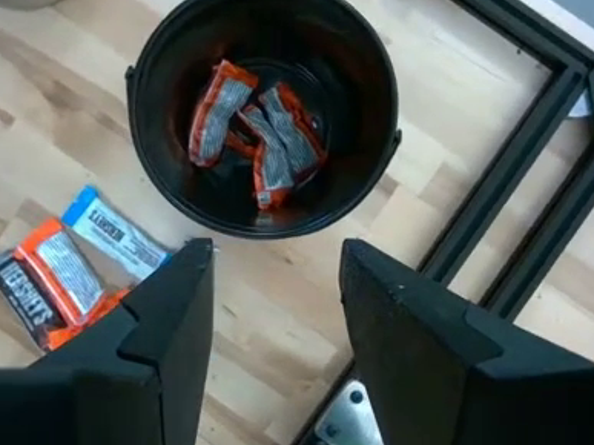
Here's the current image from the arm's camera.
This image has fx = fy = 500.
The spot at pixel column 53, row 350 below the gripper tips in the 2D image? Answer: Yes.
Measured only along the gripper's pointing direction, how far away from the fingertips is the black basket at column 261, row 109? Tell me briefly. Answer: About 0.277 m along the axis.
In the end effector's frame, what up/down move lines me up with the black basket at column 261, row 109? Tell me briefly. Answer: Go 0.025 m down.
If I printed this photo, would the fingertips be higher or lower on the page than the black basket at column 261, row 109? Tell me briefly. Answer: The fingertips are lower in the photo.
